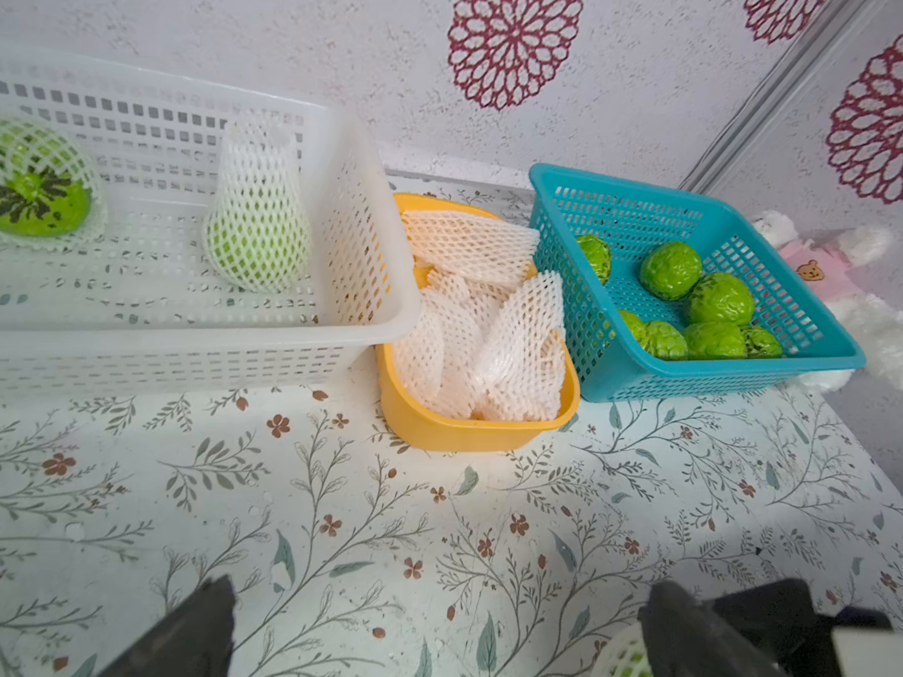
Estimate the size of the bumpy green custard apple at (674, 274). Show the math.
Physical size ≈ 6.5 cm
Edges: (652, 252), (689, 289)
Size in pixels = √((689 − 652)² + (289 − 252)²) = 52 px
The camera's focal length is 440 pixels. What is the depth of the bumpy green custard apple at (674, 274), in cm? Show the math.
Distance from the camera = focal length × physical size ÷ size in pixels = 440 × 6.5 ÷ 52 = 55.0 cm
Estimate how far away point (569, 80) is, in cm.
57.7
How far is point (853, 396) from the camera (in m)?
0.611
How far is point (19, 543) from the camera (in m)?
0.236
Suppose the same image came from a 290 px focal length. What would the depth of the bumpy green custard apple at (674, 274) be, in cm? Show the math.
Distance from the camera = focal length × physical size ÷ size in pixels = 290 × 6.5 ÷ 52 = 36.2 cm
